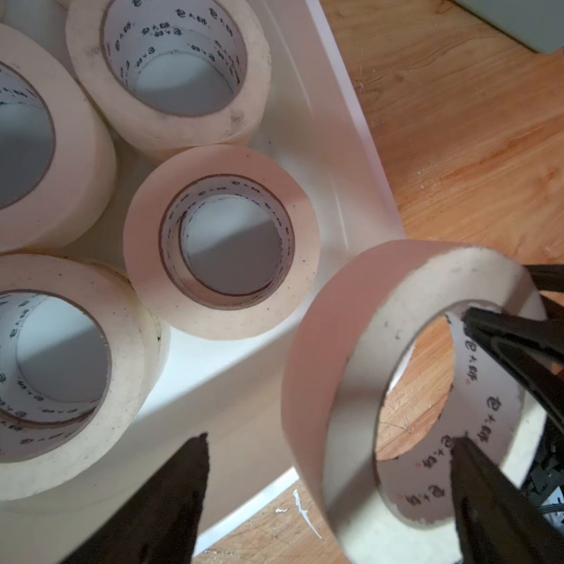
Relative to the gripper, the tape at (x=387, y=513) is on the right.
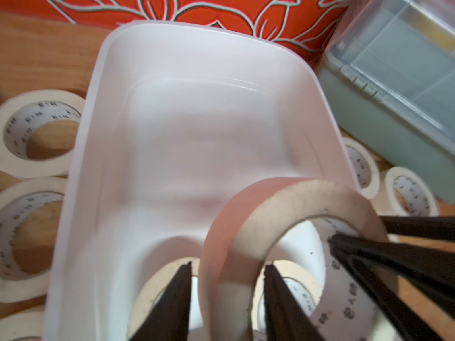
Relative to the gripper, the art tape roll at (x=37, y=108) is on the left.
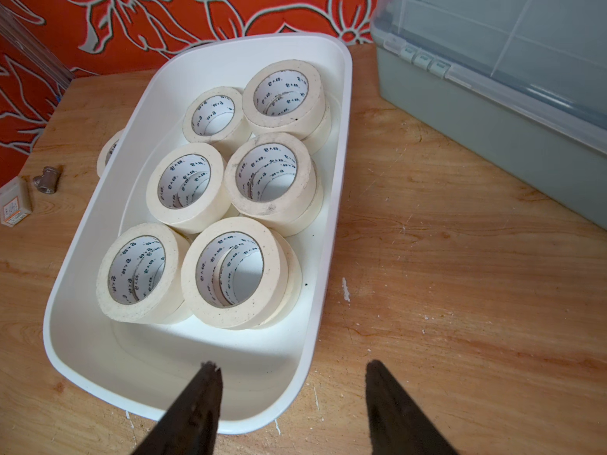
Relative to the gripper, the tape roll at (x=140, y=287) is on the left.
